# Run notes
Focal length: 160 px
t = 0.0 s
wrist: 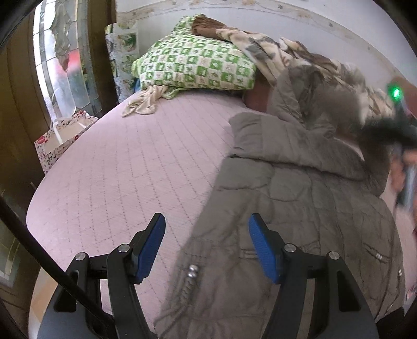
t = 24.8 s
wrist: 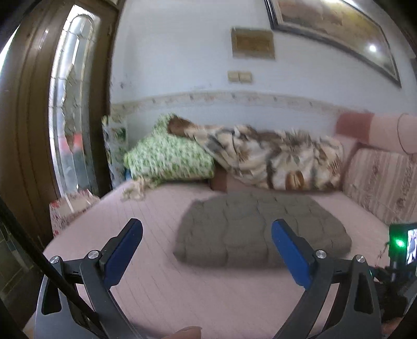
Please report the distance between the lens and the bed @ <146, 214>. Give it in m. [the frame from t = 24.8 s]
0.609 metres
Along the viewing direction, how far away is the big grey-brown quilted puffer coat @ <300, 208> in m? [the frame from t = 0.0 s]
0.239 metres
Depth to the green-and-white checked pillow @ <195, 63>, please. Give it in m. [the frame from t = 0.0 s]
0.483 metres
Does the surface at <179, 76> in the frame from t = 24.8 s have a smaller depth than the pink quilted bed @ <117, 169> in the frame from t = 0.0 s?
No
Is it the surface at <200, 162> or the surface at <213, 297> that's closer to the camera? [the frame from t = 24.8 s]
The surface at <213, 297>
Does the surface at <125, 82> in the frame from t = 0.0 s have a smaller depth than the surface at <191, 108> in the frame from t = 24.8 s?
Yes
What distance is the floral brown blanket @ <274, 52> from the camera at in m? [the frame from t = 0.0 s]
0.477 metres
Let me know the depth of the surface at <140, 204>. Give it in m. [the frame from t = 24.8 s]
0.681 metres
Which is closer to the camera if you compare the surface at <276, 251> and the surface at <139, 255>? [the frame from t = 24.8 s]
The surface at <276, 251>
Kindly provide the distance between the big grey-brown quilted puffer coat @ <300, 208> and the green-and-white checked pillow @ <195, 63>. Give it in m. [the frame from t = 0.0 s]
0.563 metres
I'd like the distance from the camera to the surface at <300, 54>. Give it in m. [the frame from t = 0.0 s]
0.498 metres
